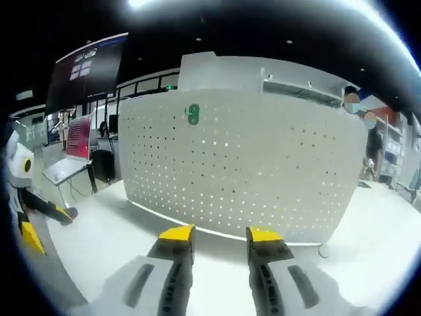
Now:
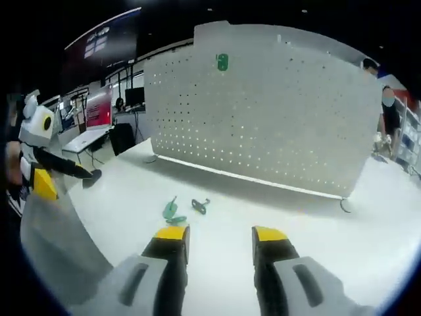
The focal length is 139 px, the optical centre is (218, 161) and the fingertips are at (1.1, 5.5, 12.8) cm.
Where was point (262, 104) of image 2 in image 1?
[237, 154]
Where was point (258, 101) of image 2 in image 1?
[233, 152]
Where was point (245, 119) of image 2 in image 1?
[219, 171]
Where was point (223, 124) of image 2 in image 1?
[196, 176]
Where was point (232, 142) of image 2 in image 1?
[205, 194]
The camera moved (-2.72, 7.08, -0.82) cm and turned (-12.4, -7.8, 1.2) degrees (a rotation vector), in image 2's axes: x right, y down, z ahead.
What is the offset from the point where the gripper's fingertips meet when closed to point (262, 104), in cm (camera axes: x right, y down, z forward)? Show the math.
Same point in image 1: (237, 154)
Lens distortion: too large to triangulate
Depth ≈ 28.5 cm
Right of the camera ≈ 9.8 cm
Down from the camera ≈ -12.9 cm
Offset = (right, down, depth) − fingertips = (9.8, -12.9, 28.5) − (1.1, 5.5, 12.8) = (8.7, -18.4, 15.7) cm
Would closing now pinch that exact spot? no
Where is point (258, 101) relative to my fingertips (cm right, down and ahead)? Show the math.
Same point in image 1: (233, 152)
Lens distortion: too large to triangulate
Depth ≈ 28.5 cm
Right of the camera ≈ 8.9 cm
Down from the camera ≈ -13.5 cm
Offset = (right, down, depth) − fingertips = (8.9, -13.5, 28.5) − (1.1, 5.5, 12.8) = (7.8, -19.0, 15.7) cm
Would closing now pinch that exact spot? no
